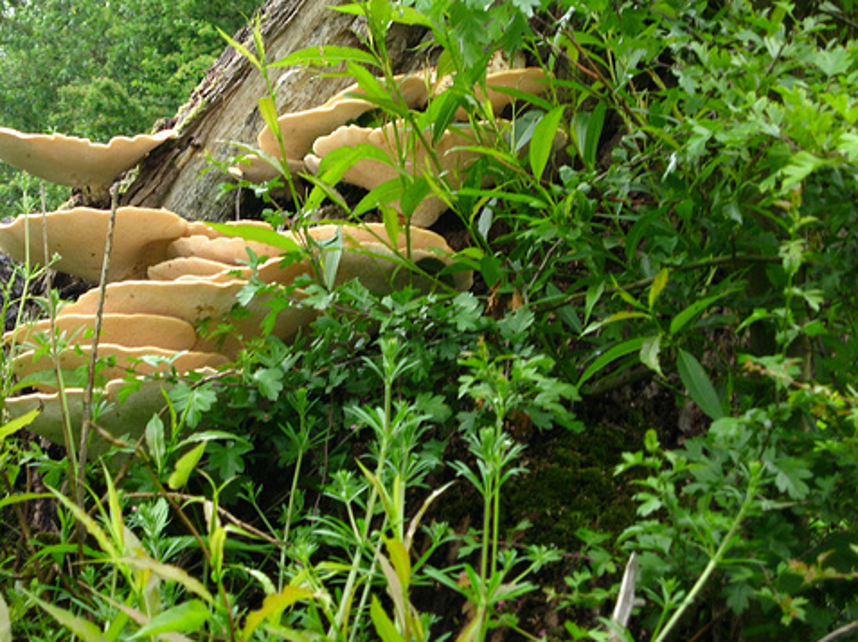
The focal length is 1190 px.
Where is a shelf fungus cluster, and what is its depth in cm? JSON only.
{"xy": [175, 301], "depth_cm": 161.1}
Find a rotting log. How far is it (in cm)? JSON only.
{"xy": [283, 36], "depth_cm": 231.0}
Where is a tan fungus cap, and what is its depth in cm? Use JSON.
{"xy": [71, 155], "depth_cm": 210.7}
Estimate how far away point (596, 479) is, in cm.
143.5
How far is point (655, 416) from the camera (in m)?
1.519
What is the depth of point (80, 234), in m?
1.769
